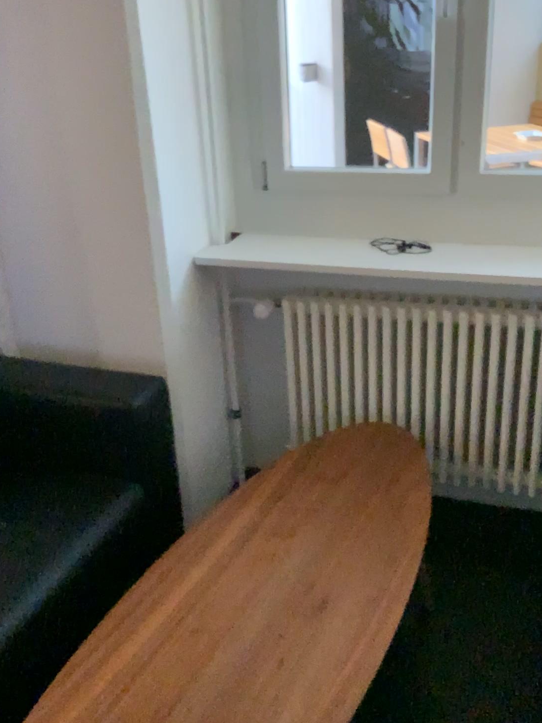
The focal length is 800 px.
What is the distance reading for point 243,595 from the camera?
1.73 metres

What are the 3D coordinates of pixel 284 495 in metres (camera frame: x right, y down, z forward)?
(0.03, 0.35, 2.09)

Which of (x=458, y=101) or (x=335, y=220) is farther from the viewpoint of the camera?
(x=335, y=220)

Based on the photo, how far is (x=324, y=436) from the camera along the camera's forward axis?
2468mm

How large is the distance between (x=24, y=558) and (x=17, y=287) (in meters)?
0.96

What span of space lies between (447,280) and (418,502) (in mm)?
646

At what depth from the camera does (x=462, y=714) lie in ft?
6.16

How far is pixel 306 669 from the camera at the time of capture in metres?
1.51

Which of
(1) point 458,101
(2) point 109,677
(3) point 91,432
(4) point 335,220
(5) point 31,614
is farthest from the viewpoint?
(4) point 335,220

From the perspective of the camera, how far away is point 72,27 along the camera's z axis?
6.81ft

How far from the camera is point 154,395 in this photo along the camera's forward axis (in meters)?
2.18

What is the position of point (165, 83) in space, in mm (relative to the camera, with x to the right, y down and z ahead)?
(-283, -747, 2152)

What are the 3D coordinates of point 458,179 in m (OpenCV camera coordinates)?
(0.57, -0.55, 2.39)

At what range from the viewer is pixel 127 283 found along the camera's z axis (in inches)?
90.9

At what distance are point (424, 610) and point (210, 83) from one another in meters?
1.65

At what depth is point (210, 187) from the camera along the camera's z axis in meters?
2.46

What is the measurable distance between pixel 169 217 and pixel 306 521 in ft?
3.05

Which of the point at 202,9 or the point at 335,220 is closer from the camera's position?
the point at 202,9

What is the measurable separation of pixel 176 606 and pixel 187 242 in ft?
3.60

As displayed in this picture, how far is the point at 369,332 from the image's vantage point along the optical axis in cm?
246

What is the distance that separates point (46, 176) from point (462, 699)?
178 centimetres

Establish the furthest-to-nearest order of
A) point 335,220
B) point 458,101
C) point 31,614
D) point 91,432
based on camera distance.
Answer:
point 335,220 → point 458,101 → point 91,432 → point 31,614
